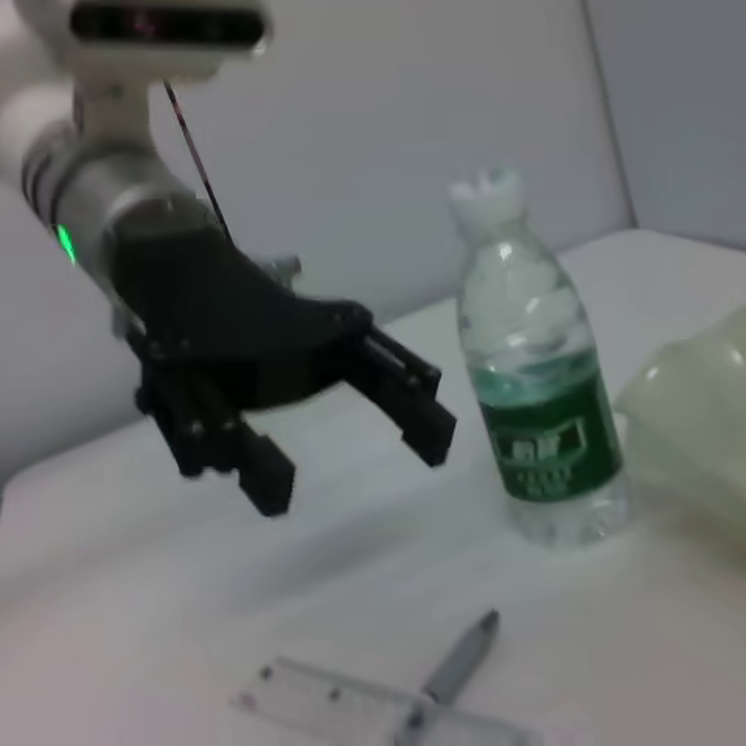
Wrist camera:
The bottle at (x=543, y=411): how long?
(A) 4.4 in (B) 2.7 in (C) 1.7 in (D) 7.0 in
(D)
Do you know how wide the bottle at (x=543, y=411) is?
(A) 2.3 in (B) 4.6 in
(A)
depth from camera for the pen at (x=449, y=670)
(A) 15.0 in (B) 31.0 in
(A)
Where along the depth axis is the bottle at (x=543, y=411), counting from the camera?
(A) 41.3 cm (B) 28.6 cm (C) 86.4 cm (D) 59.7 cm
(A)
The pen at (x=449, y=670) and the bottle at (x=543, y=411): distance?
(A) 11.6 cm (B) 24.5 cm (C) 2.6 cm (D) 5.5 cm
(A)
